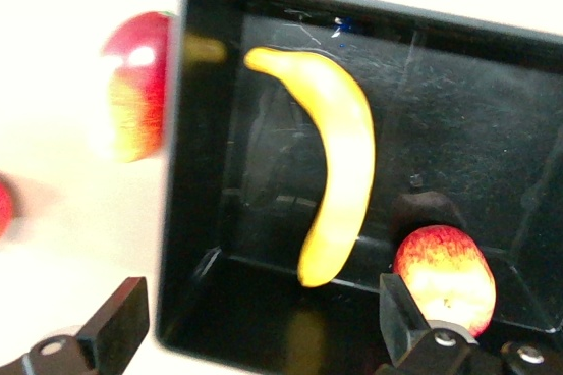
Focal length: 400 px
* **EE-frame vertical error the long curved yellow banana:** 8.0cm up
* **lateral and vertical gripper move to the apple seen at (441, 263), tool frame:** 11.1cm to the right; 3.3cm down
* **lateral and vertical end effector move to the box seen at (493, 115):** 15.6cm to the right; 6.5cm up
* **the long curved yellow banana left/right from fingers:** 3.6cm to the right
